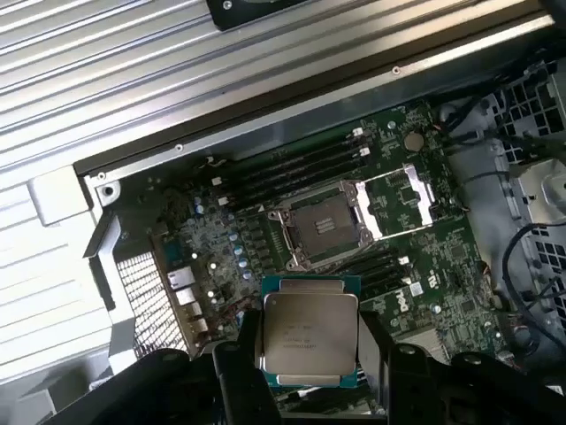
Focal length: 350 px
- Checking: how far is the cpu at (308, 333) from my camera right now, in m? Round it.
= 0.16
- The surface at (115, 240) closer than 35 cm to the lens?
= yep
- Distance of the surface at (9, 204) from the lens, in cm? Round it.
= 38
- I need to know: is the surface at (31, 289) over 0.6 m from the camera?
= nope
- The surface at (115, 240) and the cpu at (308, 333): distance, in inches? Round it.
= 6
